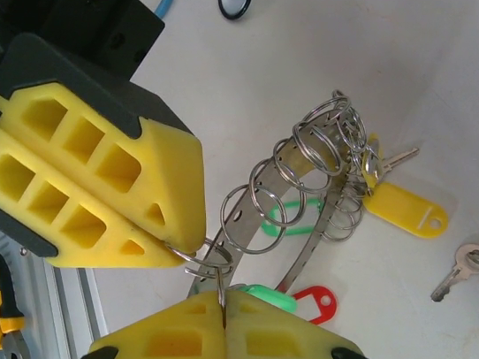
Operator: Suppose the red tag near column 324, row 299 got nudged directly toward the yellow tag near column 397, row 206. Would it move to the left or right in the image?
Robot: Right
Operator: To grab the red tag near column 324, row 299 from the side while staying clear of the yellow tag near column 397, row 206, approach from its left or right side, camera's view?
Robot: Left
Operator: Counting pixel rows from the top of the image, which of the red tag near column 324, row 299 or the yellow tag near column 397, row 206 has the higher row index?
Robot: The red tag
